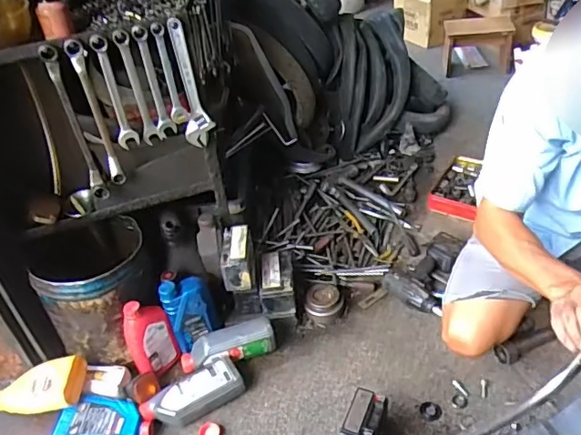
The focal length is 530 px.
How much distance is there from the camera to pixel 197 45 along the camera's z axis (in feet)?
3.804

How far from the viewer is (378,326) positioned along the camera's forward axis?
4.530 feet

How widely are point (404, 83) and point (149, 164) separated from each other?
0.969 m

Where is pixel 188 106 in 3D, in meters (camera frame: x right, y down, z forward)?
(-0.222, -0.239, 1.158)

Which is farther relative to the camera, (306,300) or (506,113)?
(306,300)

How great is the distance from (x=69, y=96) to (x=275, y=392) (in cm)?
78.9

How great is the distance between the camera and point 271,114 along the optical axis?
5.608 feet

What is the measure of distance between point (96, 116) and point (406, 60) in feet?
3.569

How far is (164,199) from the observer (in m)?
1.297

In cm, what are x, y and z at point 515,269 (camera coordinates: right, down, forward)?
(36.6, 8.5, 86.8)

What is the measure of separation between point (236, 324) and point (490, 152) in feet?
2.428

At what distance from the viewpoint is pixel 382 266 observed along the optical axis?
4.992 ft

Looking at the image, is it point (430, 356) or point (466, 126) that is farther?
point (466, 126)

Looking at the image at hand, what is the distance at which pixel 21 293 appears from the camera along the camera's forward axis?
1.260m

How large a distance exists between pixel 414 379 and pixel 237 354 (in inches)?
16.68

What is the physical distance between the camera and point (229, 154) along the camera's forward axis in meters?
1.607

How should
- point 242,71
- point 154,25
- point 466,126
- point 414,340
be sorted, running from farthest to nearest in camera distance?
point 466,126, point 242,71, point 414,340, point 154,25

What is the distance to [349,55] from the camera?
174.8cm

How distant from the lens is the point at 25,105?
1072 millimetres

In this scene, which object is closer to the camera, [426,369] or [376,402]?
[376,402]

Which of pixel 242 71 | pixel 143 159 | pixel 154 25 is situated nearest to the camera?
pixel 154 25

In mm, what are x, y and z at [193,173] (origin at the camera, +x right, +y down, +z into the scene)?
(-229, -104, 1262)

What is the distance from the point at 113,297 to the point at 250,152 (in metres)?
0.656
